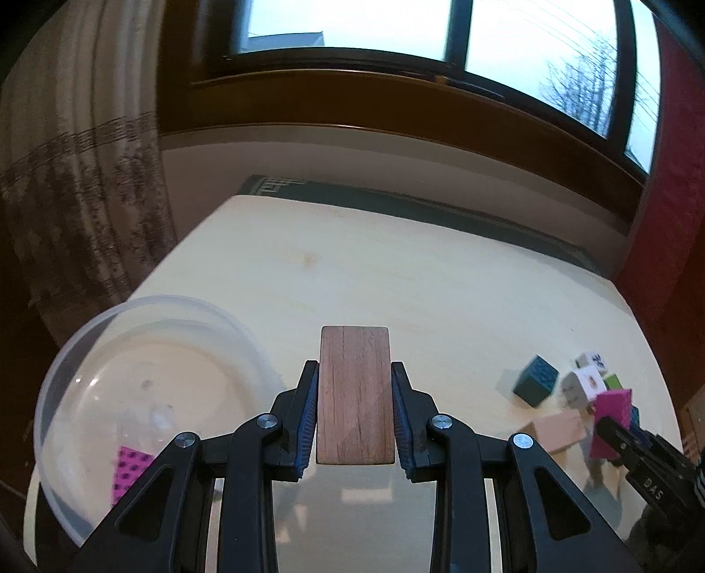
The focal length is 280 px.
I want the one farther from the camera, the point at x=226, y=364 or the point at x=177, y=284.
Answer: The point at x=177, y=284
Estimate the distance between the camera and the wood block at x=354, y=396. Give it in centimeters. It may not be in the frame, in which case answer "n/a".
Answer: 10.2 centimetres
